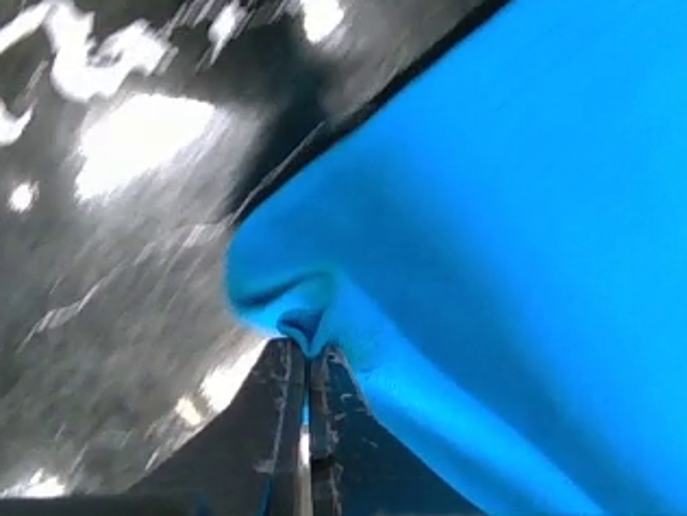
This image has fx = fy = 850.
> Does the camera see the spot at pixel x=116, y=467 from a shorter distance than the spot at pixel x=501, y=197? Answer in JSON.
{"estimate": false}
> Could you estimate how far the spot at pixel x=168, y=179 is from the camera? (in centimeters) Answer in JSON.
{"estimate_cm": 19.7}
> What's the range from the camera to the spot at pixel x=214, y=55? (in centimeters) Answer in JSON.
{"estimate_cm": 18.3}
